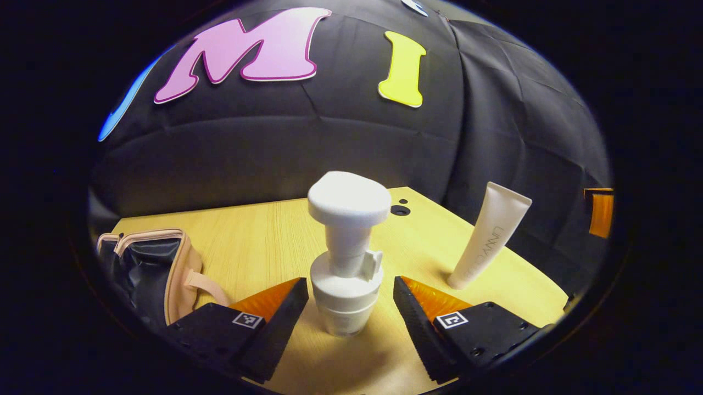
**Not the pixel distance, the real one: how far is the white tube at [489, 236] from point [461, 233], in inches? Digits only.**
8.7

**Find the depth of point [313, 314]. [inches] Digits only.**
6.8

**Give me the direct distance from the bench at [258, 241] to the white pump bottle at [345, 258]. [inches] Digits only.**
10.6

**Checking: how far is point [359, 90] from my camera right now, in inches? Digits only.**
12.8

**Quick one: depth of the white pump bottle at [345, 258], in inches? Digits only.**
3.4

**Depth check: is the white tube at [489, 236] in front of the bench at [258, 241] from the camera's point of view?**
Yes.

